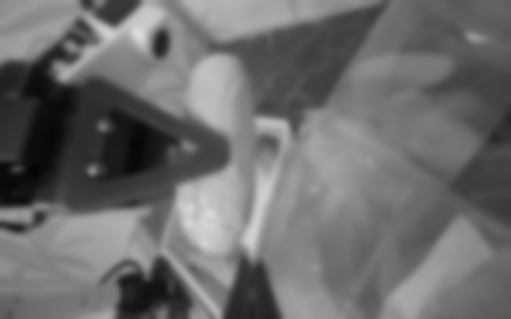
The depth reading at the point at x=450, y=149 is 0.21 metres.
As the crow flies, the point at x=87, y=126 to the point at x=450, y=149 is 0.33 metres.
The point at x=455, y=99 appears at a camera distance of 0.22 metres.
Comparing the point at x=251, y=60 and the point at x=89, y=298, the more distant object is the point at x=251, y=60.
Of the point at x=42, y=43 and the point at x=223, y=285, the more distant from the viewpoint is the point at x=42, y=43.
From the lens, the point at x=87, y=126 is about 0.08 metres away.
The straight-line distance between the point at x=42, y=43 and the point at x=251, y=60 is 0.53 metres.
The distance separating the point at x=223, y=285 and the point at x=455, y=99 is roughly 0.45 metres.
